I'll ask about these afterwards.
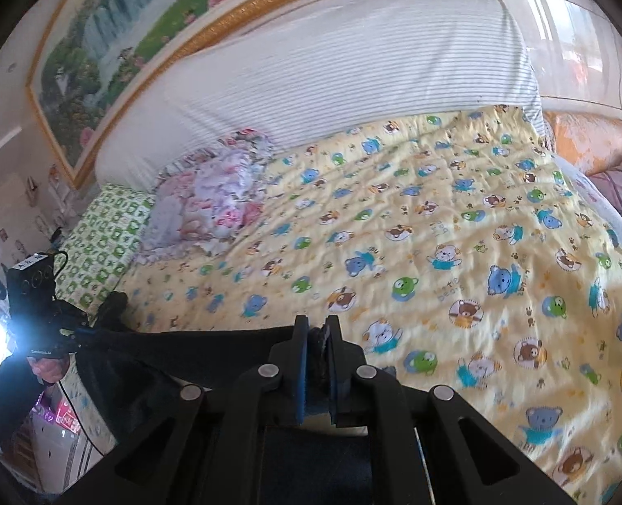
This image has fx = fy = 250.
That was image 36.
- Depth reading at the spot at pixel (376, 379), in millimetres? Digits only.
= 74
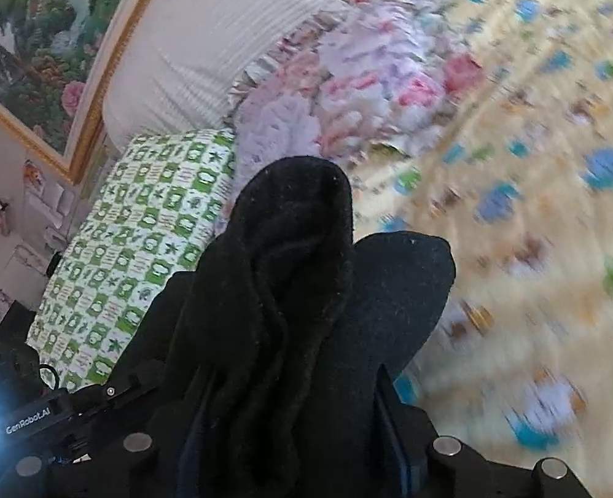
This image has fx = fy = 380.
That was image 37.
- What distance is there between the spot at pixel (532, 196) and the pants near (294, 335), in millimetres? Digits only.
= 175
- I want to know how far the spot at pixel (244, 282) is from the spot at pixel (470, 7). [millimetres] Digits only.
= 459
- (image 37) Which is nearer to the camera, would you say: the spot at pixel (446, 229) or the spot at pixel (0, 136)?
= spot at pixel (446, 229)
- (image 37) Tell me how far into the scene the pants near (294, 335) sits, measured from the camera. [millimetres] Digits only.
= 105
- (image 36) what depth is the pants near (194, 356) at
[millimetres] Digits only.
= 168
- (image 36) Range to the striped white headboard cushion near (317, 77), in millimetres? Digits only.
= 447
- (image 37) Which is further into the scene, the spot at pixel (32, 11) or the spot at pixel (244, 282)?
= spot at pixel (32, 11)
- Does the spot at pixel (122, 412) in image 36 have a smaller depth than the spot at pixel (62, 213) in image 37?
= yes
